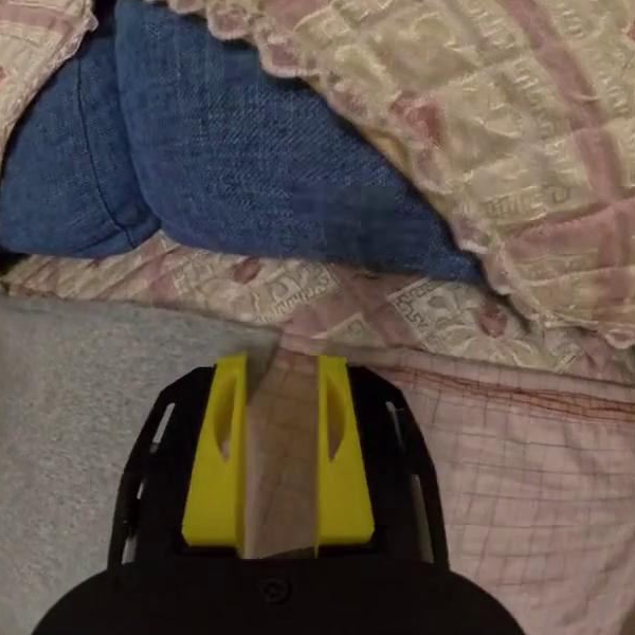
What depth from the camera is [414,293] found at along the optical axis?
0.838ft

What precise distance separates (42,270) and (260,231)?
40.7 cm

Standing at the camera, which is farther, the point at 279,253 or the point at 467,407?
the point at 279,253

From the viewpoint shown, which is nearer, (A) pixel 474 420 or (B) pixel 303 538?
(B) pixel 303 538

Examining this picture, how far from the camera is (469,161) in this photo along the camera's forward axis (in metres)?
0.128

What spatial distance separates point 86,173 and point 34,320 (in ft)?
0.659

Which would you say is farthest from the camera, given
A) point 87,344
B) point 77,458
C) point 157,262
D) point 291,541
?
point 157,262

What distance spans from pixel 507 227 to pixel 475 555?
0.202 m

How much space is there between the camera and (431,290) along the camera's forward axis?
0.843 feet

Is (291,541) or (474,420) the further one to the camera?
(474,420)

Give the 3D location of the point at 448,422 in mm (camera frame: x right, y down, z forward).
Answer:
(93, 70, 188)

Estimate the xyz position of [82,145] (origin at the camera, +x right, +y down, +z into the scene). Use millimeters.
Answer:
(-246, -199, 234)

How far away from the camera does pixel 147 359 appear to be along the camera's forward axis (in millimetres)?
236

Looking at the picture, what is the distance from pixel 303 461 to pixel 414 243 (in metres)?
0.161

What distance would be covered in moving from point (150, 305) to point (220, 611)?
29.7 centimetres

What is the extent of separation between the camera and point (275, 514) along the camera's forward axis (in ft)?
0.538

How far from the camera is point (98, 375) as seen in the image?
23.0 centimetres

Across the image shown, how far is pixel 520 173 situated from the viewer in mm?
122

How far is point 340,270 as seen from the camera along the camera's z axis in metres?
0.278

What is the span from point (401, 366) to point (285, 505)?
0.129 metres

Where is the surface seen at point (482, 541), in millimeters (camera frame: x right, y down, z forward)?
(113, 141, 142)

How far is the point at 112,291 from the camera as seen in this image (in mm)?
298

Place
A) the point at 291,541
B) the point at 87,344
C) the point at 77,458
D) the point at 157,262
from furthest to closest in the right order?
1. the point at 157,262
2. the point at 87,344
3. the point at 77,458
4. the point at 291,541
